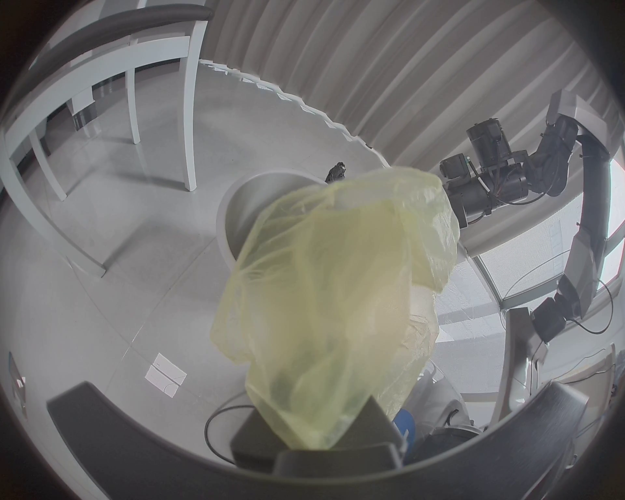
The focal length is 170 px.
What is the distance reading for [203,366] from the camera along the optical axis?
270 mm

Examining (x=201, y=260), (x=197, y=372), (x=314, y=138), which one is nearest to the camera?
(x=197, y=372)

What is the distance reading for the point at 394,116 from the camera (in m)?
0.87

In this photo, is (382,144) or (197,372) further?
(382,144)

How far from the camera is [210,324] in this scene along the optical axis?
318mm

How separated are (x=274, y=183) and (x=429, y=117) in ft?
3.97

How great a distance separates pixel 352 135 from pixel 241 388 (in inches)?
57.15

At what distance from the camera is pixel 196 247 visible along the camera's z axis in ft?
1.22

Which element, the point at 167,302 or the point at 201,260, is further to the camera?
the point at 201,260

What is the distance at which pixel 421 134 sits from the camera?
84.9 cm

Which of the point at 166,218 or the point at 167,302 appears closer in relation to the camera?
the point at 167,302

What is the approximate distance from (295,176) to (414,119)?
119.0 cm

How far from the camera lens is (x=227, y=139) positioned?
0.56 meters

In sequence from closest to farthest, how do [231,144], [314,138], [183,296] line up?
1. [183,296]
2. [231,144]
3. [314,138]

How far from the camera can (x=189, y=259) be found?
352mm

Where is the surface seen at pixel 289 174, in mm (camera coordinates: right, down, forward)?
(-39, -130, 273)

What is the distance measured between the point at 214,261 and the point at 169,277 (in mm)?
116

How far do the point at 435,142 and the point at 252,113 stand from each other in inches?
46.20

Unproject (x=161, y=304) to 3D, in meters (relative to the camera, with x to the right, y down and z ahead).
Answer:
(-0.330, 0.119, 0.283)

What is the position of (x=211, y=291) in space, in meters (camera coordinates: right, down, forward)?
(-0.233, 0.095, 0.349)

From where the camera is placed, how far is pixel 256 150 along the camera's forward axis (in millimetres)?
608

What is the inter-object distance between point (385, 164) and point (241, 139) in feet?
3.42

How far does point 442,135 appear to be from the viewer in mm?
807
